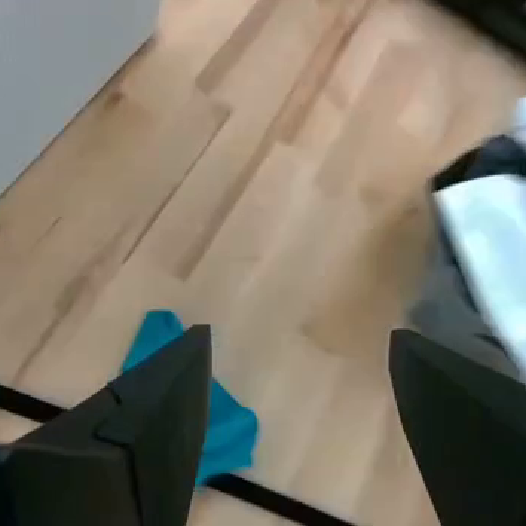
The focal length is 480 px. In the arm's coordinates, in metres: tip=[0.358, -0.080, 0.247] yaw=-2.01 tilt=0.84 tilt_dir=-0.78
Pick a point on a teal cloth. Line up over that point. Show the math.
Teal cloth: at (223, 428)
Spot straight below the gripper: (151, 435)
Gap right in the picture ≈ 0.044 m
Gap up in the picture ≈ 0.004 m
Picture right, in the arm's axes = (cos(yaw), sin(yaw)) = (cos(-2.01), sin(-2.01)) = (-0.425, -0.905)
Picture up, in the arm's axes = (-sin(yaw), cos(yaw)) = (0.905, -0.425)
Move = gap right * picture right + gap up * picture up = 0.044 * (-0.425, -0.905) + 0.004 * (0.905, -0.425) = (-0.015, -0.042) m
New position = tip + move = (0.358, -0.080) + (-0.015, -0.042) = (0.343, -0.122) m
Distance to move = sqrt((-0.015)^2 + (-0.042)^2) = 0.045 m
Lined up before the move (within 0.02 m)? 0.045 >= 0.02, so no
